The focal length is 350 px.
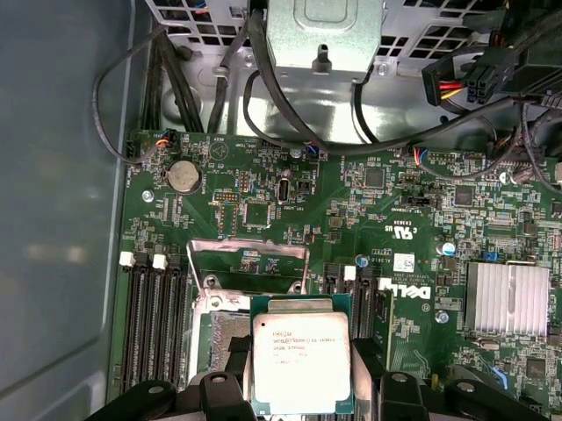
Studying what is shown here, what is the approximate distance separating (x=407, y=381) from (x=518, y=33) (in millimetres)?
146

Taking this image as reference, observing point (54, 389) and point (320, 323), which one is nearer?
point (320, 323)

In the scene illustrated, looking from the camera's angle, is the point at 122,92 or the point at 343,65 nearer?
the point at 343,65

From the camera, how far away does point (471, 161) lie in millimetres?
224

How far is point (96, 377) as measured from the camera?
214 millimetres

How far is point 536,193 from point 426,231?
2.99 inches

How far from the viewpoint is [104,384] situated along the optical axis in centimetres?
22.1

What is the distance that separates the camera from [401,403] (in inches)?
3.58

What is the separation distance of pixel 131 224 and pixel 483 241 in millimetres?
228

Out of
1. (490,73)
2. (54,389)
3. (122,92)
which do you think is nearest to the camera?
(490,73)

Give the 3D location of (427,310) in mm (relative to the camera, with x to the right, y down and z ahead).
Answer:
(93, 61, 220)

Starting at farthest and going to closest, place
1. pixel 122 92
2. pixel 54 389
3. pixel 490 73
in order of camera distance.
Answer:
pixel 122 92
pixel 54 389
pixel 490 73

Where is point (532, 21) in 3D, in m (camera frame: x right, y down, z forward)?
(0.106, -0.082, 0.145)

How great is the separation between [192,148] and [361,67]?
0.410 ft

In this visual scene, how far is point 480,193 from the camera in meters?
0.22

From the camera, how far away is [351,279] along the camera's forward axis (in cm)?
20.6

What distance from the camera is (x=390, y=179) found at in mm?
224

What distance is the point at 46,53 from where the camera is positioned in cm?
15.1

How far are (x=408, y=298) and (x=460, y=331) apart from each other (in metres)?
0.04

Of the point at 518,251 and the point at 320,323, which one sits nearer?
the point at 320,323

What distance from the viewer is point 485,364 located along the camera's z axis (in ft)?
0.71

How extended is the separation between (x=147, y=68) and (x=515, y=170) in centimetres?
25.7

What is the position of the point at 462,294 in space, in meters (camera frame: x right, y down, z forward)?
(0.116, 0.050, 0.220)
